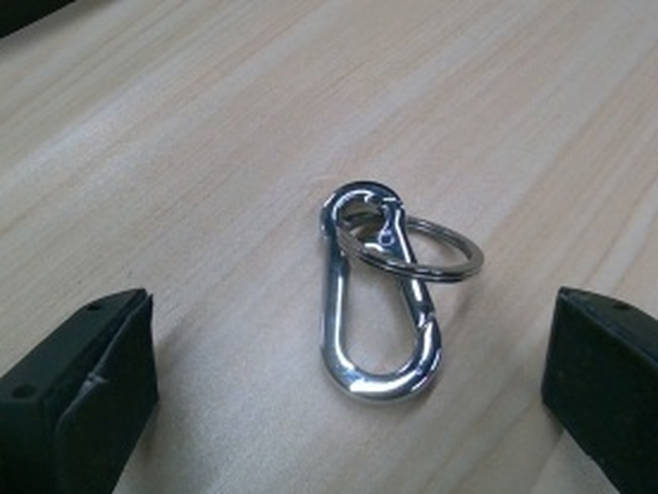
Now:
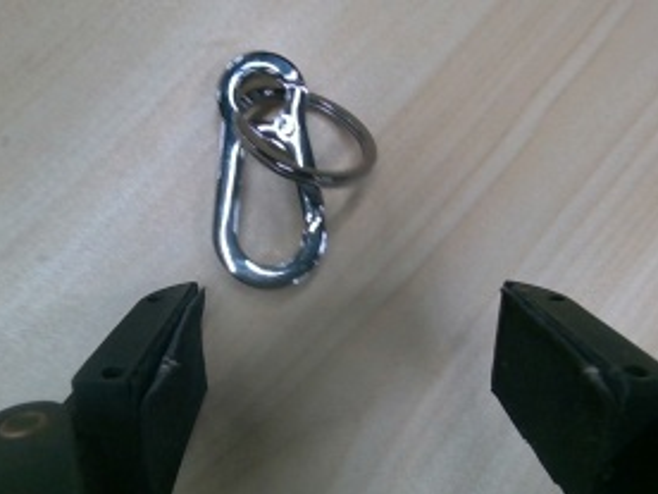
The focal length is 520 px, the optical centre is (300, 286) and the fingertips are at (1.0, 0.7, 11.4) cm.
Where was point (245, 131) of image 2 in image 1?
[349, 242]
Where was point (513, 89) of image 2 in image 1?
[613, 200]
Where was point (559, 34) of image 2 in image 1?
[647, 150]
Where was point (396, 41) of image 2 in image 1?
[485, 170]
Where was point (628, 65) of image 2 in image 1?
out of view
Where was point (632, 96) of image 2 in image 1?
out of view
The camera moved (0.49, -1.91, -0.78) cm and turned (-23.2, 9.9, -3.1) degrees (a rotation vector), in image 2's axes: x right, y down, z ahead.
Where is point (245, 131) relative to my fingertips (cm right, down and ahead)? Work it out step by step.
Same point in image 1: (349, 242)
Lens distortion: small
With the camera's turn undone = (349, 242) rotated by (23.2, -9.9, 3.1) degrees = (267, 10)
Parallax in y = 10 - 131 = -121 px
Pixels from centre = 10 - 286 = -276 px
Depth = (focal length × move down - pixels from centre × move ahead) / parallax = (520 × (-1.91) - (-276) × (-0.78)) / (-121) = (-993.2 - 215.28) / (-121) = -1208.48 / (-121) = 10.0 cm
Right of the camera = (x - centre x) × depth / focal length = (245 - 300) × 10.0 / 520 = -1.1 cm
Down from the camera = (y - centre y) × depth / focal length = (131 - 286) × 10.0 / 520 = -3.0 cm
Offset = (right, down, depth) - fingertips = (-1.1, -3.0, 10.0) - (1.0, 0.7, 11.4) = (-2.1, -3.7, -1.4) cm
If I closed now, would that point be between the fingertips? no
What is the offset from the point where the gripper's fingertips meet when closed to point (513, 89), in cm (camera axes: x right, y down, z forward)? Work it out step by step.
Same point in image 1: (613, 200)
Lens distortion: small
With the camera's turn undone = (613, 200) rotated by (23.2, -9.9, 3.1) degrees = (547, -9)
Parallax in y = -9 - 89 = -98 px
Pixels from centre = -9 - 286 = -295 px
Depth = (focal length × move down - pixels from centre × move ahead) / parallax = (520 × (-1.91) - (-295) × (-0.78)) / (-98) = (-993.2 - 230.1) / (-98) = -1223.3 / (-98) = 12.5 cm
Right of the camera = (x - centre x) × depth / focal length = (513 - 300) × 12.5 / 520 = 5.1 cm
Down from the camera = (y - centre y) × depth / focal length = (89 - 286) × 12.5 / 520 = -4.7 cm
Offset = (right, down, depth) - fingertips = (5.1, -4.7, 12.5) - (1.0, 0.7, 11.4) = (4.1, -5.4, 1.1) cm
If I closed now, would that point be between the fingertips? no
